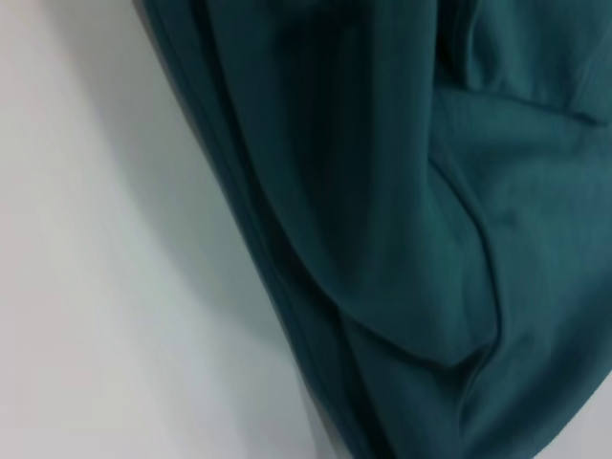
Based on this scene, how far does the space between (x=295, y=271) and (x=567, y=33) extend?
0.156 m

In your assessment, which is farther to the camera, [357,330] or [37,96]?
[357,330]

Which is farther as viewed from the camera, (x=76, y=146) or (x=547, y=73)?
(x=547, y=73)

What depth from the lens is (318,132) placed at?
0.611 ft

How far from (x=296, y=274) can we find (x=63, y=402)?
7.7 centimetres

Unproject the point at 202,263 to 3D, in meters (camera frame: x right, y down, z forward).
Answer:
(-0.029, 0.009, 0.172)

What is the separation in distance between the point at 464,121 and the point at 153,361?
14.9cm

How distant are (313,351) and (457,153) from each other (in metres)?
0.097

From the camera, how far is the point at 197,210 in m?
0.172

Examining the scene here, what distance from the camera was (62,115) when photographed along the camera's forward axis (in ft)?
0.501

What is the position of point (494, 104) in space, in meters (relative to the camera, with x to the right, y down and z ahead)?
(0.080, -0.052, 0.239)

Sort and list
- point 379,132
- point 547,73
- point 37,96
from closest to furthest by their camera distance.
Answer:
point 37,96 → point 379,132 → point 547,73

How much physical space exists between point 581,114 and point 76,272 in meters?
0.227

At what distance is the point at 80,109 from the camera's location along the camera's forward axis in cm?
15.5

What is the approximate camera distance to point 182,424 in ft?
0.546

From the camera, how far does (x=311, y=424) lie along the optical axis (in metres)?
0.191

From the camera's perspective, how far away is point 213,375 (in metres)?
0.172

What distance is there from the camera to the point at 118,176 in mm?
160

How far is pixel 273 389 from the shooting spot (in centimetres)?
18.4

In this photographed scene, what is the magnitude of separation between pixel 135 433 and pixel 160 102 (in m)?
0.092

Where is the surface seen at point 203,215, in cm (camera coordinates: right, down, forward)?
(-2.9, -0.5, 17.3)

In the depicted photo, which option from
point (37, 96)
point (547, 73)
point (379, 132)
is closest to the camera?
point (37, 96)

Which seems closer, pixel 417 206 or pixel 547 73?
pixel 417 206
